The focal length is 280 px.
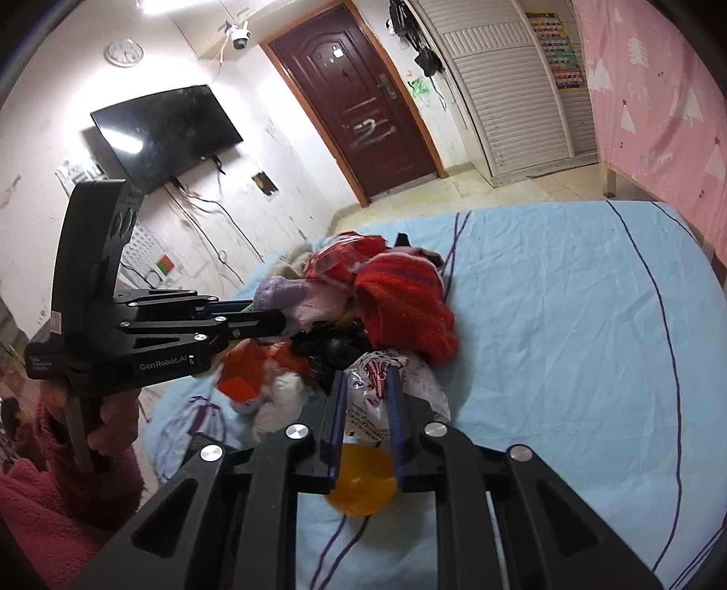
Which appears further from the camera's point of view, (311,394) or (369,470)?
(311,394)

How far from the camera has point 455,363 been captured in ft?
0.554

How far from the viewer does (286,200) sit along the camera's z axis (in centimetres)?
196.4

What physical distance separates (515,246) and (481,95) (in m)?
1.897

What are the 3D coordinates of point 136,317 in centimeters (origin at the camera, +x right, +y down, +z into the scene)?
(-14.9, 0.5, 13.6)

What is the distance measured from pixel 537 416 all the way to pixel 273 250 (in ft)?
5.681

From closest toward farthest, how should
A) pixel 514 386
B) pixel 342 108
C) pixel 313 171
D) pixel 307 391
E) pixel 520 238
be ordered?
pixel 514 386, pixel 307 391, pixel 520 238, pixel 342 108, pixel 313 171

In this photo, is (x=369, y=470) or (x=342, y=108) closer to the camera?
(x=369, y=470)

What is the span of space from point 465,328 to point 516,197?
187.7 cm

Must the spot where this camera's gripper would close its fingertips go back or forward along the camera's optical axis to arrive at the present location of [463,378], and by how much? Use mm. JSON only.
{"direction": "forward", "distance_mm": 29}

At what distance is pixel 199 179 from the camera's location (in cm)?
116.7

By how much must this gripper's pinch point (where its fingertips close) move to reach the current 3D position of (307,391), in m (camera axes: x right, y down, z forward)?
(-0.039, 0.017, 0.045)

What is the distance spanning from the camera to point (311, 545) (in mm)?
114

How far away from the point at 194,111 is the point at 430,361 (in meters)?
1.790

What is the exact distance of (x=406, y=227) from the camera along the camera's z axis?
0.320 meters

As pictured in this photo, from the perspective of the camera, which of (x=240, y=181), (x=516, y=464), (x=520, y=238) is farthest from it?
(x=240, y=181)

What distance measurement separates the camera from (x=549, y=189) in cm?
147.3

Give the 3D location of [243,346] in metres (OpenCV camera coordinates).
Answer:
(-0.088, 0.027, 0.188)

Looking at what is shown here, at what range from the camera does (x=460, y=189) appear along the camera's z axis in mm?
2031

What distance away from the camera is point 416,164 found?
2.336 m

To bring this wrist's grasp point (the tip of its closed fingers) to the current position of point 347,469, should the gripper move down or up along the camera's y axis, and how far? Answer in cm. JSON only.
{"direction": "down", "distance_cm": 3.5}

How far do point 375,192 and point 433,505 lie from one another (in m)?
2.779

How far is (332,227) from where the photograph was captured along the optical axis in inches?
100.67

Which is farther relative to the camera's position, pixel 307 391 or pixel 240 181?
pixel 240 181

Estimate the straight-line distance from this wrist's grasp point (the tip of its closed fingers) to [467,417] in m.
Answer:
0.061

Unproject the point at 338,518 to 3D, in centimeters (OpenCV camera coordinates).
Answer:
(-1.5, 11.6, 12.3)

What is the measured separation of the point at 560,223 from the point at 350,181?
8.454 ft
